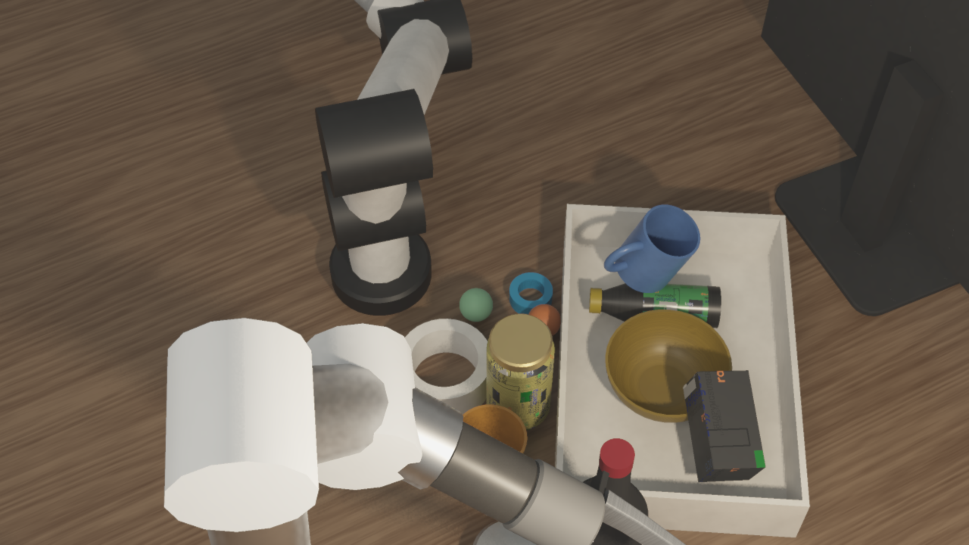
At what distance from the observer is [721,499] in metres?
1.345

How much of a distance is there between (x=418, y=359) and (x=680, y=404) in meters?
0.305

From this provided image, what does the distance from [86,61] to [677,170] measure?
0.826 m

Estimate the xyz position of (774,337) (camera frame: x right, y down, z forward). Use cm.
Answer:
(34.2, 7.6, 154.7)

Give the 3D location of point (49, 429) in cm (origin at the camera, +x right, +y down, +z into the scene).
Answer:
(-49.1, 17.7, 147.9)

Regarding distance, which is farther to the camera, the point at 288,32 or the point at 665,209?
the point at 288,32

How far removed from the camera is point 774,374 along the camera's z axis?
151.7 cm

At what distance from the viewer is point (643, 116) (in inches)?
69.12

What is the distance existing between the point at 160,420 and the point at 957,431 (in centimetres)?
90.1

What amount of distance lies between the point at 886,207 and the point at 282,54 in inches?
32.96

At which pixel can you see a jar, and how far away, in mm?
(521, 367), 1366 mm

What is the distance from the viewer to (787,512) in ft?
4.446

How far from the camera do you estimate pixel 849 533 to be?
1404mm

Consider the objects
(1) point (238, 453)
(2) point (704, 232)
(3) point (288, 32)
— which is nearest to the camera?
(1) point (238, 453)

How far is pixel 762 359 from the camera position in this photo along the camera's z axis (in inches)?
60.19

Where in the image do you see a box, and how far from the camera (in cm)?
(724, 426), 136.5 cm

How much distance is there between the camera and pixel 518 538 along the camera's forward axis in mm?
1363

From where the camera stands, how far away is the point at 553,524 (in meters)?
0.973

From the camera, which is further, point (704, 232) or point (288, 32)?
point (288, 32)
